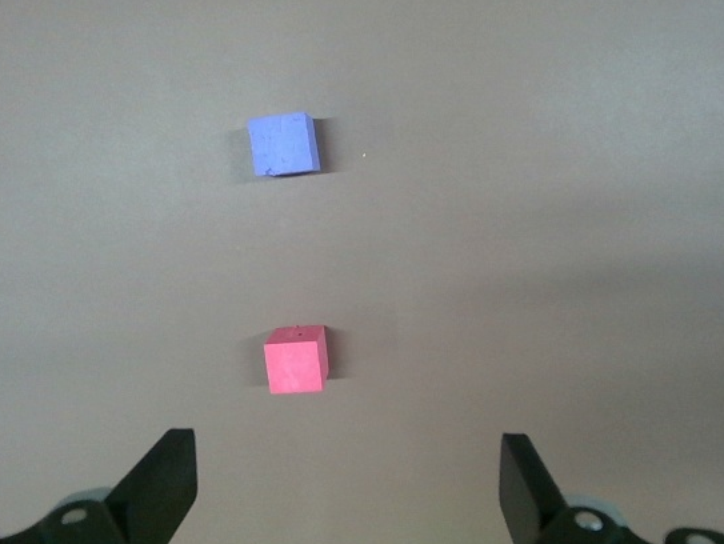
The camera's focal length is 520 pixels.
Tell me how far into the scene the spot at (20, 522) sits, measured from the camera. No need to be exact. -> 703 mm.
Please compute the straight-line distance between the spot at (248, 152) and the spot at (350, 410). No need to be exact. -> 334 mm.
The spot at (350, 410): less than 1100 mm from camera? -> Yes.
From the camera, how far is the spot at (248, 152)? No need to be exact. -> 597 mm.
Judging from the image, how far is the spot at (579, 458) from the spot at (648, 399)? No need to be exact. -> 113 mm.
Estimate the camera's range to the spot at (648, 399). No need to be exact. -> 624 mm.
